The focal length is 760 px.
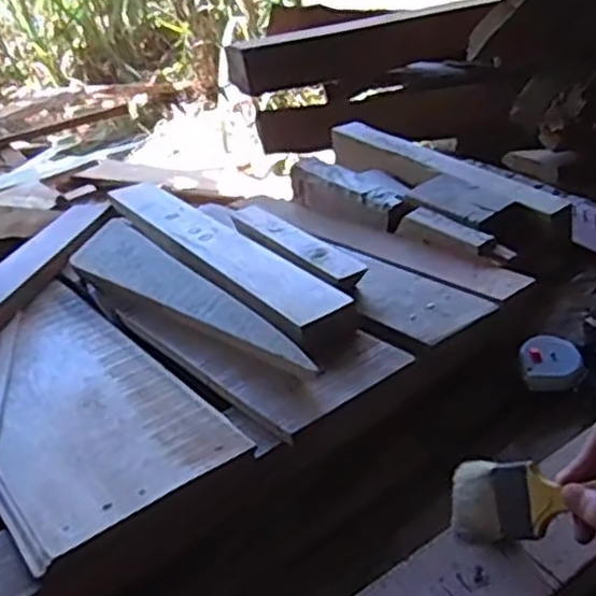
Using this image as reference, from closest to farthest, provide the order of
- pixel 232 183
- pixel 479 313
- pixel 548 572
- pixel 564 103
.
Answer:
pixel 548 572 < pixel 479 313 < pixel 564 103 < pixel 232 183

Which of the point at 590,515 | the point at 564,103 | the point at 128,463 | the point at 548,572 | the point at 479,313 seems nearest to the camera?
the point at 590,515

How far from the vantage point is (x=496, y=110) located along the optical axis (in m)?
1.963

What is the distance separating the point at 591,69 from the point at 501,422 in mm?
1189

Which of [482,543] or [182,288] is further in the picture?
[182,288]

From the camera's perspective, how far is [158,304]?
734 mm

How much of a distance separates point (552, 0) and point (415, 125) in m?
0.623

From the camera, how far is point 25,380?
0.683m

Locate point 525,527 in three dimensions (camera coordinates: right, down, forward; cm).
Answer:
(14.6, 14.3, 48.4)

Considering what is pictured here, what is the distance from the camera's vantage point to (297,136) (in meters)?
1.824

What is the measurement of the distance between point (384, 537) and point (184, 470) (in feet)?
0.534

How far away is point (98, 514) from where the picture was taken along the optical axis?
524mm

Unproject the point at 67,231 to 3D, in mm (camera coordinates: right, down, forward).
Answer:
(-269, -84, 942)

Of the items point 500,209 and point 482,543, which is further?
point 500,209

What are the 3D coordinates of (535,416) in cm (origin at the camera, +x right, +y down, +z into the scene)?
(20.2, 9.8, 63.2)

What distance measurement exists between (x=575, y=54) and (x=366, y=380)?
1.237 meters

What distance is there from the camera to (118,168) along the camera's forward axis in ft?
7.982

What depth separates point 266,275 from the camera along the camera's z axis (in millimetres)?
730

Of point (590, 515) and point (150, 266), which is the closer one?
point (590, 515)

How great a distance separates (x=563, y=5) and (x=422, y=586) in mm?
1334

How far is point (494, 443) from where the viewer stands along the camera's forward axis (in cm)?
62.5

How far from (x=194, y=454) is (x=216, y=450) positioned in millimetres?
16

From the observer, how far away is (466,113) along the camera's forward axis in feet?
6.553
